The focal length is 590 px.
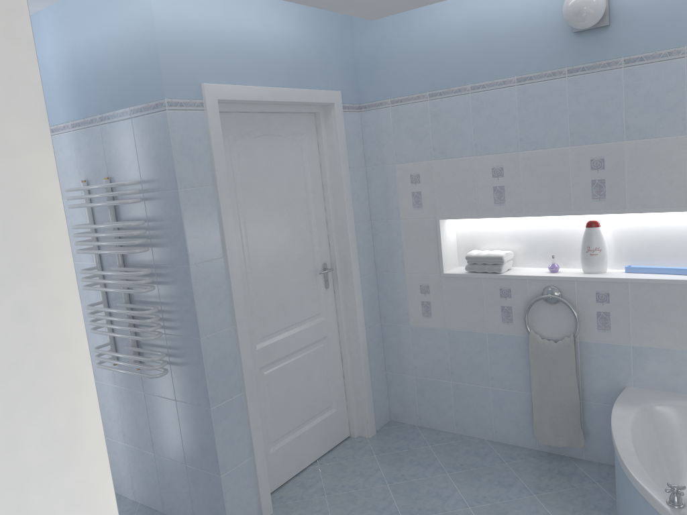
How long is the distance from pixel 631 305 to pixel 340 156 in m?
1.73

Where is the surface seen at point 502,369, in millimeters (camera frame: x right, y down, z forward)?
(907, 636, 3386)

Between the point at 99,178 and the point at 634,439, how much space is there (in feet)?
8.93

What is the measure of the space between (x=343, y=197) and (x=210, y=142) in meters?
1.02

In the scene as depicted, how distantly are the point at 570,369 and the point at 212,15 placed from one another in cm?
247

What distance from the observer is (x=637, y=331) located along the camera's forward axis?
292 centimetres

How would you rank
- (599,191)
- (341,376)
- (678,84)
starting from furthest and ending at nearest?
1. (341,376)
2. (599,191)
3. (678,84)

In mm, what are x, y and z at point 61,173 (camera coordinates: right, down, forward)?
(-1462, -436, 3084)

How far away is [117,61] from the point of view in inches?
104

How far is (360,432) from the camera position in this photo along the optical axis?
12.3ft

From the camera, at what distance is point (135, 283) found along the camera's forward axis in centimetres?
265

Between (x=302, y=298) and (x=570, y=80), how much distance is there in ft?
5.89

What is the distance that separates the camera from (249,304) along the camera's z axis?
3051 mm

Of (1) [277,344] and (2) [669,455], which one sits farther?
(1) [277,344]

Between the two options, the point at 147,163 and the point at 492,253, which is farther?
the point at 492,253

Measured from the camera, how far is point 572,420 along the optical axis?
313 cm

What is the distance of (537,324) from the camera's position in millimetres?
3215

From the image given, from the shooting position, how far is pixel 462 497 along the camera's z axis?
2970 millimetres

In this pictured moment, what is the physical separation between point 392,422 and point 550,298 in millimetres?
1407

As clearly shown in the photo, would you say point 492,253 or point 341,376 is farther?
point 341,376

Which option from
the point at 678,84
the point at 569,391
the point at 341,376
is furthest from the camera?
the point at 341,376

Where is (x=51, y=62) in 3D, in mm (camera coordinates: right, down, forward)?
(-1448, -970, 2949)

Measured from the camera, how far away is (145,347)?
9.60ft
